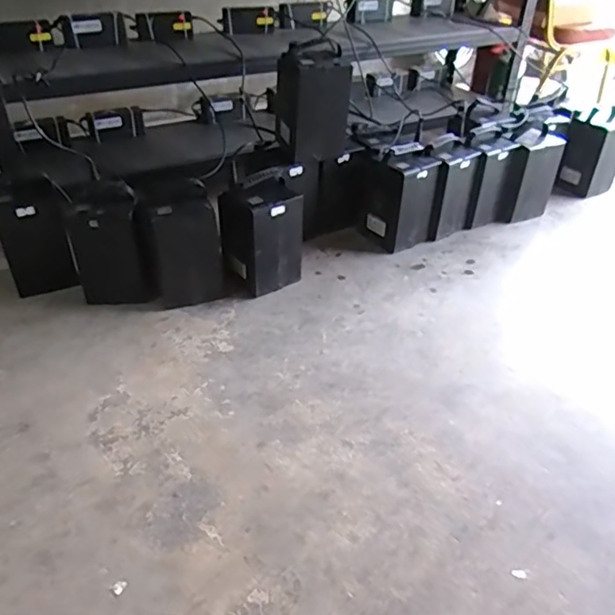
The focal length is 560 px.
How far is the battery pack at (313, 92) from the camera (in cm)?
159.6
